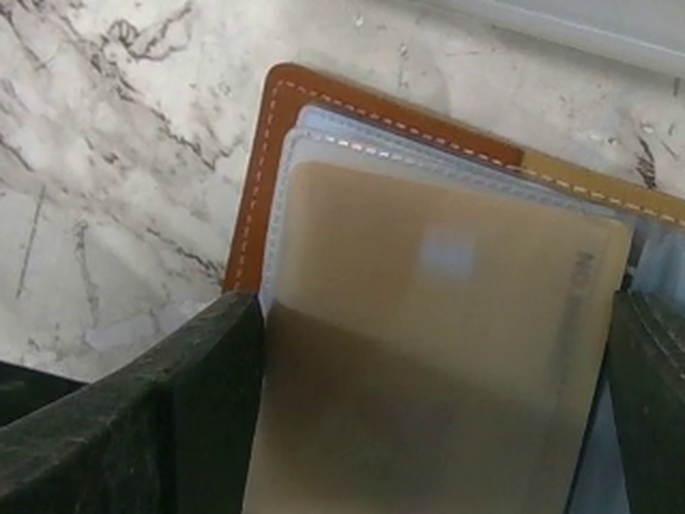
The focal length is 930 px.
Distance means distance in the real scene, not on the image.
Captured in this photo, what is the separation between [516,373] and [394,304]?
0.074 ft

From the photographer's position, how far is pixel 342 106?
182 mm

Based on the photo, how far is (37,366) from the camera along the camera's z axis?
25.7 cm

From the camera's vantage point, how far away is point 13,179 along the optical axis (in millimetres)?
254

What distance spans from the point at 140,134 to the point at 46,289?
0.179 ft

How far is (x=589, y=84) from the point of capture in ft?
0.492

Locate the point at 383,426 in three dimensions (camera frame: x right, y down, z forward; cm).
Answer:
(0.7, 2.8, 15.7)

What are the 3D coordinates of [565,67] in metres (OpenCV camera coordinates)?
(0.038, -0.032, 0.152)

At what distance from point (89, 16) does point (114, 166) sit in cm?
3.6

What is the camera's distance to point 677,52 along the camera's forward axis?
10.9 cm

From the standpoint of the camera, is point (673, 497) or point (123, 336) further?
point (123, 336)

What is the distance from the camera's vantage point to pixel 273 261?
0.504 feet

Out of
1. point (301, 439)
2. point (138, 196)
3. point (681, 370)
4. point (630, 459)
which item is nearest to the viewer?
point (681, 370)

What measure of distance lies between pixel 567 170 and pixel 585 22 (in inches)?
1.66

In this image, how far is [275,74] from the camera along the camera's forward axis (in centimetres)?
19.1

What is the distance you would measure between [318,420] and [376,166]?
0.044 meters

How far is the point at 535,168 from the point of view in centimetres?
15.8

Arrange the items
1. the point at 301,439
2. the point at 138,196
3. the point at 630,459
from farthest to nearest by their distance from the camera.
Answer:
the point at 138,196
the point at 301,439
the point at 630,459

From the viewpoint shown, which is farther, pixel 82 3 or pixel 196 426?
pixel 82 3

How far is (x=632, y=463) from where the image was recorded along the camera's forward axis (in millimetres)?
137

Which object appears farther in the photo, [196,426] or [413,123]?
[413,123]

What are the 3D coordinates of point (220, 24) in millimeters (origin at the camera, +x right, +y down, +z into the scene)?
(-25, -49, 201)

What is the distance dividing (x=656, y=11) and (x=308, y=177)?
6.1cm
